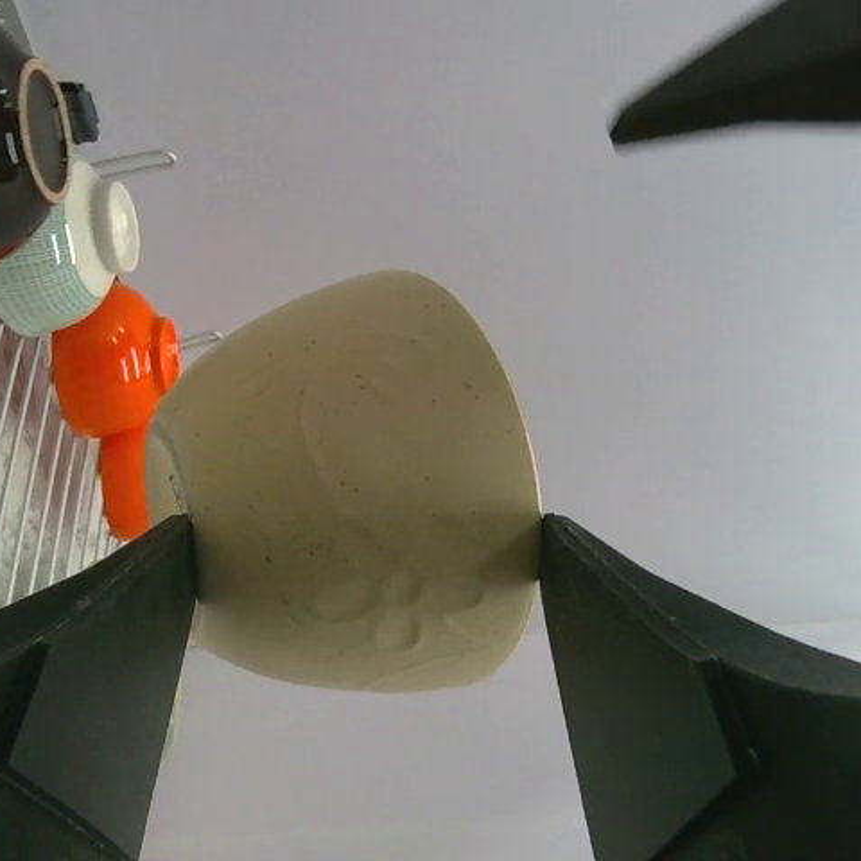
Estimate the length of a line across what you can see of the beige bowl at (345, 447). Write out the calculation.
Real size ≈ 8.8 cm
Edges: (283, 306), (411, 689)
Apparent size = √((411 − 283)² + (689 − 306)²) = 404 px
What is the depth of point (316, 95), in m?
0.553
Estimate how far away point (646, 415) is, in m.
0.723
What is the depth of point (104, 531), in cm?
64.6
